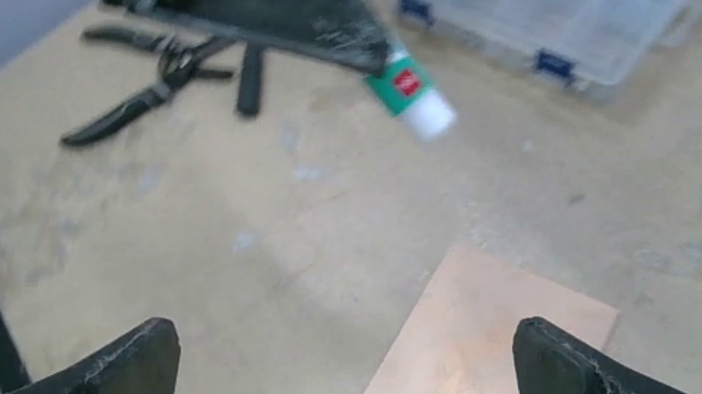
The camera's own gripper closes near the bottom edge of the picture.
### How much more must the gripper move forward for its fingers to be level with the green glue stick (centimetres)?
12.0 centimeters.

### Quick check: fingertips to the small white cap at pixel (430, 115), along the approach axis, how far (centimetres)?
12.0 centimeters.

### Gripper aimed at the small white cap at pixel (430, 115), within 2.1 centimeters? Answer yes or no.
No.

### Is the robot's tool lined up with the green glue stick, allowing 0.9 centimeters of error? Answer yes or no.
No.

